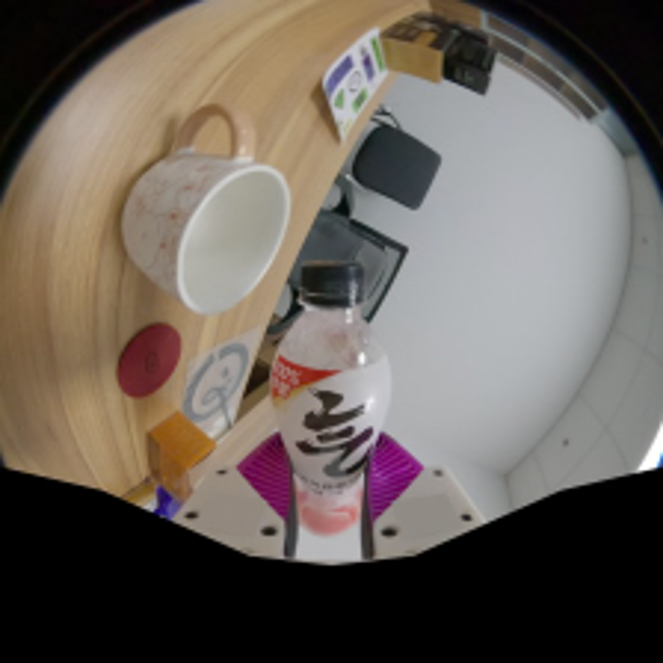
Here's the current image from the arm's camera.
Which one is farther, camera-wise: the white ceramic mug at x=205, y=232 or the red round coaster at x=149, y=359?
It's the red round coaster.
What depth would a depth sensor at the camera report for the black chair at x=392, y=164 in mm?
It's roughly 1023 millimeters from the lens.
